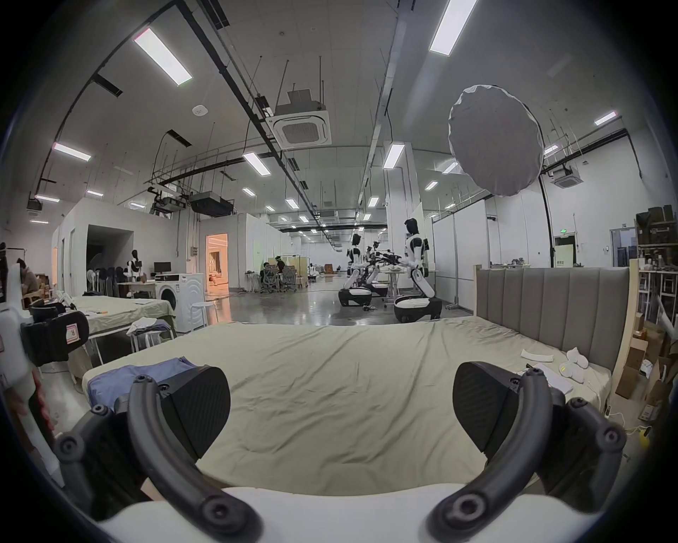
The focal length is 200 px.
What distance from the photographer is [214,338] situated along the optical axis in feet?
3.276

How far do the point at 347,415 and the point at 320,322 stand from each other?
2855 mm

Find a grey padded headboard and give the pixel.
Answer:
(551, 304)

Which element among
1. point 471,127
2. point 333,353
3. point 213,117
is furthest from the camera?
point 213,117

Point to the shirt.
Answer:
(124,378)

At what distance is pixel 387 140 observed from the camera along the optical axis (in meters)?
6.057

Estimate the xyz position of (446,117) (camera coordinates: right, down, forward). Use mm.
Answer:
(3208, -4596, 4249)

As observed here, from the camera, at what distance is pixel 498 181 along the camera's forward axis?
1.092 meters

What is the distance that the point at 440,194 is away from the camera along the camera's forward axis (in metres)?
8.922

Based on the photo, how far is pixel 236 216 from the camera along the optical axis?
724.4cm

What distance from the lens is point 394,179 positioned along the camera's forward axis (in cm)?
637.1

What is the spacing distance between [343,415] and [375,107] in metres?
6.384

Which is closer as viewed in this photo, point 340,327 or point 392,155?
point 340,327

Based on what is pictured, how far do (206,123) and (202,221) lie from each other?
14.114 ft

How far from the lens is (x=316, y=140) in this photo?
3310 mm

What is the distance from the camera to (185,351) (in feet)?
2.485

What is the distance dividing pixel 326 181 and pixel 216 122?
5.623m

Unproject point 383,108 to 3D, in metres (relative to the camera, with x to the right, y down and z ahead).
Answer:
(0.969, -3.552, 3.368)

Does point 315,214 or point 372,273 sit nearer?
point 372,273
